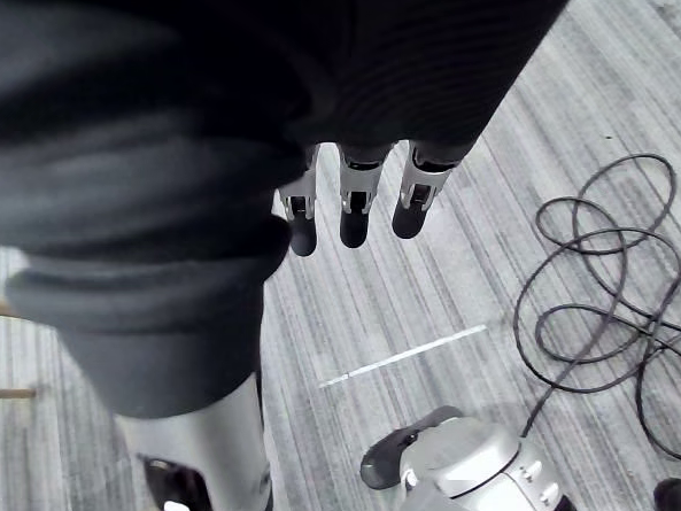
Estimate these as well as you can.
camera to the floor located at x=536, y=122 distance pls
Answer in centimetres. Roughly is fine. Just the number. 63
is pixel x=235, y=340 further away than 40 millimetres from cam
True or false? True.
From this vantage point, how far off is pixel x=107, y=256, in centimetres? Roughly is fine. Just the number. 5
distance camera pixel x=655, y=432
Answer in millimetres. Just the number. 476
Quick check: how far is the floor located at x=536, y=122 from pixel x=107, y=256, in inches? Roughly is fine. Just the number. 29
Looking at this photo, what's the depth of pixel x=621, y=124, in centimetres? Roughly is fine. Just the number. 59
